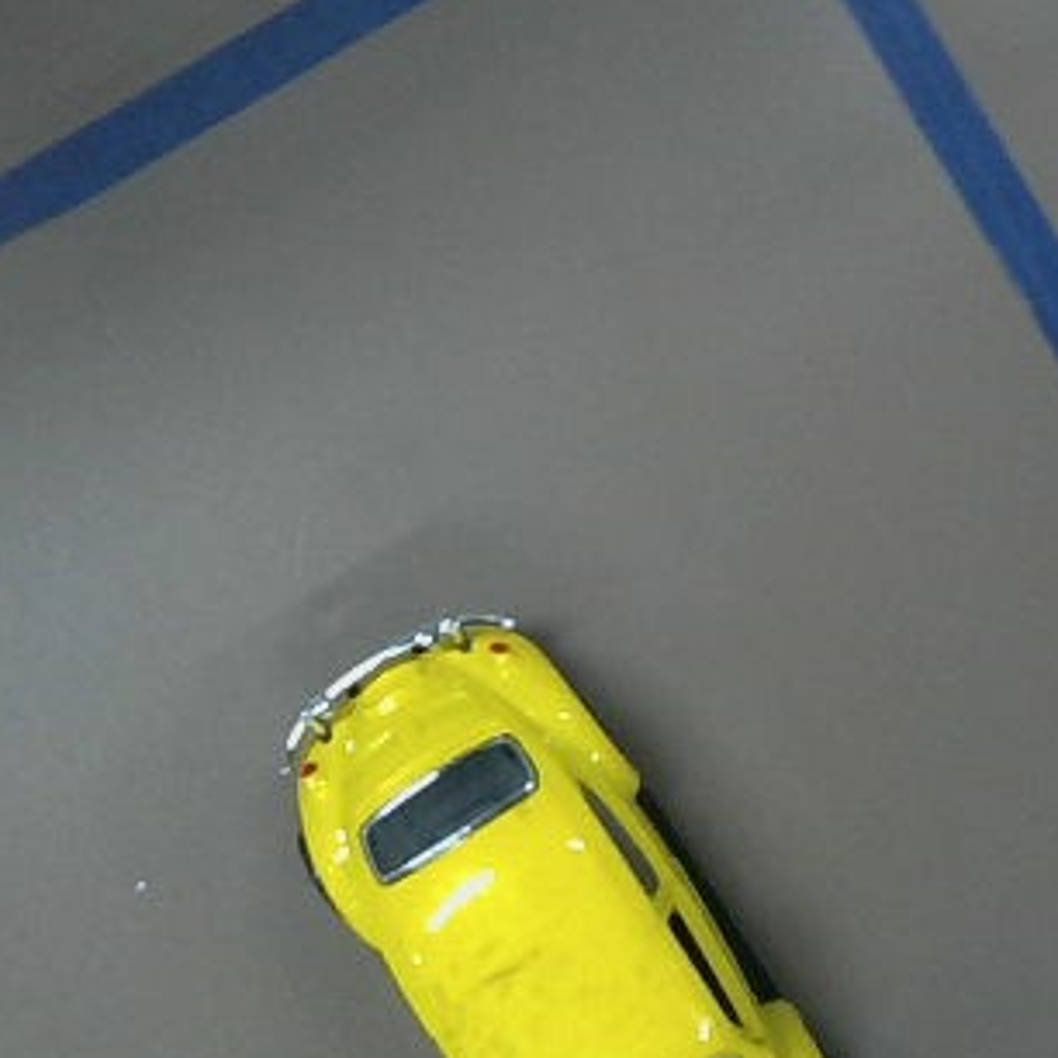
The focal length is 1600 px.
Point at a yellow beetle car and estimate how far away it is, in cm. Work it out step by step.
Location: (482, 834)
Opposite edges: (446, 1057), (701, 892)
Apparent span = √((701 − 446)² + (1057 − 892)²) = 304 px
Physical span ≈ 4.4 cm
Distance = focal length × physical span ÷ apparent span = 1600 × 4.4 ÷ 304 = 23.2 cm
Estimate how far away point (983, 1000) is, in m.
0.253
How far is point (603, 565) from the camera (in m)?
0.251
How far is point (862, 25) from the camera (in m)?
0.250
